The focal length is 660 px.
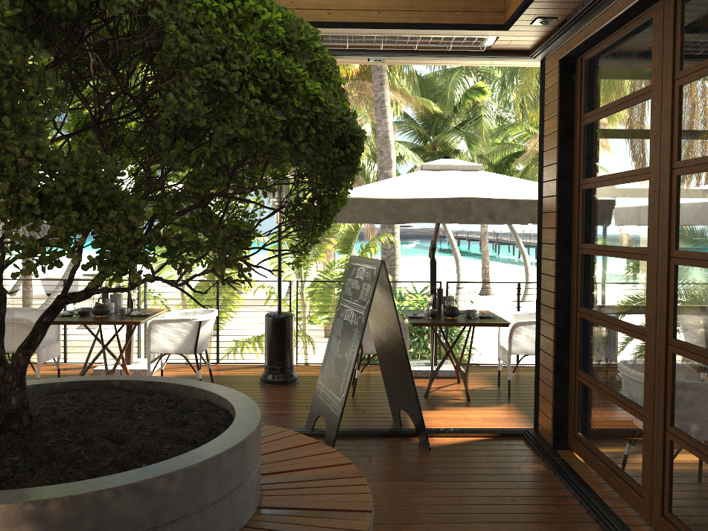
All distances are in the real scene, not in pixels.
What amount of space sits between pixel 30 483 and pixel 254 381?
4.83 metres

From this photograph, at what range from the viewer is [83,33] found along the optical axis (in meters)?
1.71

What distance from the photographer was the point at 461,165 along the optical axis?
625 centimetres

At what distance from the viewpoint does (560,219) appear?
4.78m

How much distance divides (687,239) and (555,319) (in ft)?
5.48

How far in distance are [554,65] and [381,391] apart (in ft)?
11.3

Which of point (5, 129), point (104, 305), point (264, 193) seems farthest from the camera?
point (104, 305)

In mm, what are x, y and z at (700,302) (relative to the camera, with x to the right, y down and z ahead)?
(1642, 176, 3126)

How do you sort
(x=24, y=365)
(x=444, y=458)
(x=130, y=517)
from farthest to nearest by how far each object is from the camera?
(x=444, y=458) > (x=24, y=365) > (x=130, y=517)

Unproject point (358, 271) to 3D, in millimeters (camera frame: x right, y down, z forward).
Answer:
(35, 45, 5094)

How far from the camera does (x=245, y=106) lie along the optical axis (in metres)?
1.65

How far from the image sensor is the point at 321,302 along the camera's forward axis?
1342 centimetres

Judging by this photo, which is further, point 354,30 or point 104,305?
point 104,305

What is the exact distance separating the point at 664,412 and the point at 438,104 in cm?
3110

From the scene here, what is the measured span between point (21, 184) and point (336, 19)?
11.2 ft

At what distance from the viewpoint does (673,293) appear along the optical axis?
3.36 metres

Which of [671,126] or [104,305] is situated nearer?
[671,126]

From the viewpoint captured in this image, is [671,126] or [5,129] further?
[671,126]

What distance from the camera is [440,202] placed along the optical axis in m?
5.36

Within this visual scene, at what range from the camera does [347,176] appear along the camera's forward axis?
7.02 feet

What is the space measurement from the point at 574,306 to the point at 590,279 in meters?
0.31

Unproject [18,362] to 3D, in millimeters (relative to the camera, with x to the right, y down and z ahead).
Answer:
(-1253, 361, 2481)

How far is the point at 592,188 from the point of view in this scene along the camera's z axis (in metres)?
4.45
